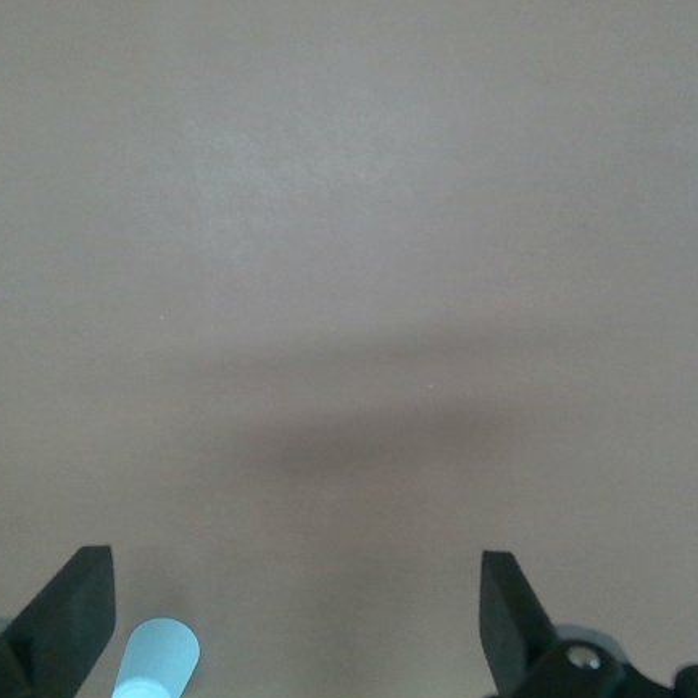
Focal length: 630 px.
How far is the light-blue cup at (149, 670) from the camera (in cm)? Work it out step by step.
Physical size ≈ 6.9 cm
Opposite edges: (121, 661), (188, 684)
Size in the image = √((188 − 121)² + (684 − 661)²) = 71 px
Depth = focal length × physical size ÷ size in the image = 630 × 6.9 ÷ 71 = 61.2 cm
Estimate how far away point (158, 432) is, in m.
0.62
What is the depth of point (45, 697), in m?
0.12
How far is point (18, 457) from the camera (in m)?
0.62
